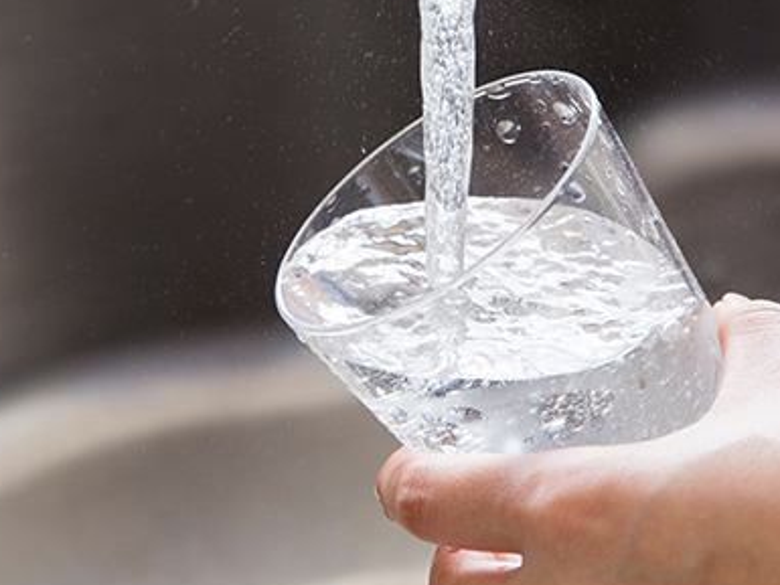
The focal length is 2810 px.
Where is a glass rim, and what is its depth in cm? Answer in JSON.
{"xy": [491, 252], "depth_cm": 54.5}
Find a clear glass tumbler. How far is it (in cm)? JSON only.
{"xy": [517, 294], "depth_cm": 56.5}
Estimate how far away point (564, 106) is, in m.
0.621
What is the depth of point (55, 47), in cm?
82.2
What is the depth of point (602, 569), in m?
0.592
